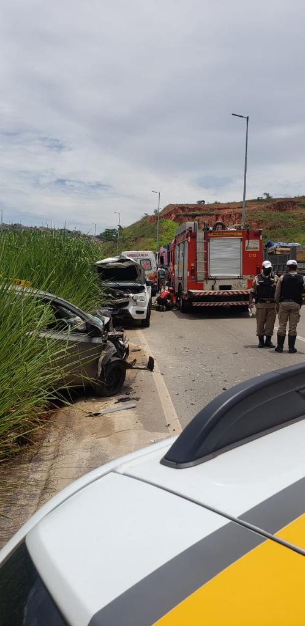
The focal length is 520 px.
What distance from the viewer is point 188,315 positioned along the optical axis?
677 inches

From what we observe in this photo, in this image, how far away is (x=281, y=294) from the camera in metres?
10.4

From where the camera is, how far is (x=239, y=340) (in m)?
11.6

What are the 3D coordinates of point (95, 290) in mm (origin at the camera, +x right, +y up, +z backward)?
(-1361, 537, -12375)

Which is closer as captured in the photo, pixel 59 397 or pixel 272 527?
pixel 272 527

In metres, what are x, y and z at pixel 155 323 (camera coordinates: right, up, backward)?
(0.10, -0.32, -15.32)

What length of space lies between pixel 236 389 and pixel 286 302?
9.10 metres

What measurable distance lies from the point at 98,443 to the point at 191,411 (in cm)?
150

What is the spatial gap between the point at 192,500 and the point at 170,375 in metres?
7.04

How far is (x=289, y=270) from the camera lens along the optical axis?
1047 centimetres

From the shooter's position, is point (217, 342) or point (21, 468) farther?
point (217, 342)

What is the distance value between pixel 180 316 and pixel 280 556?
52.3 ft

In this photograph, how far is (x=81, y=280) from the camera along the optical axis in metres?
11.2

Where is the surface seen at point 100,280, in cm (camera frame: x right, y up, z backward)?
(-139, 87, -1388)

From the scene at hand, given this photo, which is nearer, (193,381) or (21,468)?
(21,468)

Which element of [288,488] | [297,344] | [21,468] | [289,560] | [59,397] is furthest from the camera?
[297,344]

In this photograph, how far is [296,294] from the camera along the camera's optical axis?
1030 cm

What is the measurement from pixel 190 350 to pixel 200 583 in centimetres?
953

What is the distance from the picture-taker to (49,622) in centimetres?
105

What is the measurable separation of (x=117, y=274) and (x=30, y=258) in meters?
6.08

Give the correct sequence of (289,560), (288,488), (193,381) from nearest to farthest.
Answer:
(289,560) < (288,488) < (193,381)

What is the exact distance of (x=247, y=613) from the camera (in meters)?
0.91

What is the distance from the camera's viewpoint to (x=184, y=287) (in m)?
17.3
